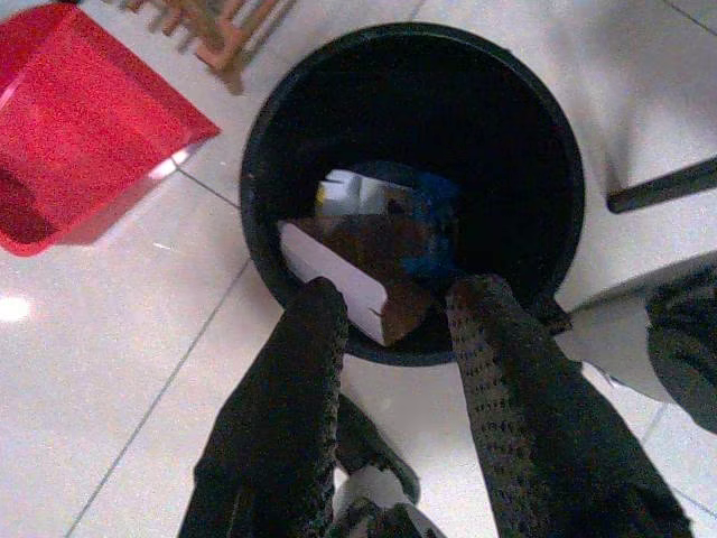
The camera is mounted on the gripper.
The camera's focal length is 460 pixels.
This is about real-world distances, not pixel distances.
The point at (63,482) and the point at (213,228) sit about 36.4 cm from each other.
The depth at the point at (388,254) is 49.6 cm.
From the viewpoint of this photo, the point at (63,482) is 56.1 cm away.
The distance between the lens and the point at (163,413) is 57.3 cm.
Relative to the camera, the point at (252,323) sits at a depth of 58.7 cm.
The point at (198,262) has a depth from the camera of 58.5 cm.
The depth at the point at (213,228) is 58.7 cm.
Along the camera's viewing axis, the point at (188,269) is 58.4 cm out.
